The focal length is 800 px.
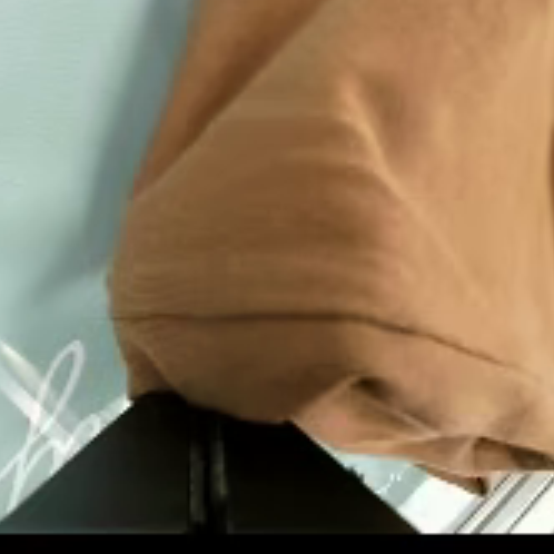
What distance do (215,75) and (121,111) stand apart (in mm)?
23

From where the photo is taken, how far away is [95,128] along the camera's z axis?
0.536 ft

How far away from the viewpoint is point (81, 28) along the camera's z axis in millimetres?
154

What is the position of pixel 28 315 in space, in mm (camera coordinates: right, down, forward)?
(-52, 8, 165)

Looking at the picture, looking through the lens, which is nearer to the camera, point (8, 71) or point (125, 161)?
point (8, 71)

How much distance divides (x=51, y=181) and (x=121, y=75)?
27 millimetres

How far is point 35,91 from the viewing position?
150mm

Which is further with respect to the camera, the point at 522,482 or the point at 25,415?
the point at 522,482

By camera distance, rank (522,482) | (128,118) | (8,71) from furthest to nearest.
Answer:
1. (522,482)
2. (128,118)
3. (8,71)

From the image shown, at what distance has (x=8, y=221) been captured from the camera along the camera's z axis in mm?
155

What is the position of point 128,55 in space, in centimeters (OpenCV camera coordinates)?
(-3.1, -4.6, 16.4)

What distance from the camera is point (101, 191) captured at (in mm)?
170

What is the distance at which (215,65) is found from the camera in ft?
0.516

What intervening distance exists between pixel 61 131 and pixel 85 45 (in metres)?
0.018

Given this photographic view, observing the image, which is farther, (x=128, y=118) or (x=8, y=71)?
(x=128, y=118)

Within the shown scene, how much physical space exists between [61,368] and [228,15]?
0.277 feet

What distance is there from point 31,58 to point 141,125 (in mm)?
31

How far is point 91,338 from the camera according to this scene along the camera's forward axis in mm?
181

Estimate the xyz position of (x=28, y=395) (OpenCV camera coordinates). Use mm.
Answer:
(-54, 26, 172)

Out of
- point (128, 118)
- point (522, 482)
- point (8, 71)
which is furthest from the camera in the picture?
point (522, 482)

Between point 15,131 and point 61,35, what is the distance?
21 mm

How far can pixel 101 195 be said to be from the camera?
0.170 meters

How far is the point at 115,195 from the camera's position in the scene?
173mm
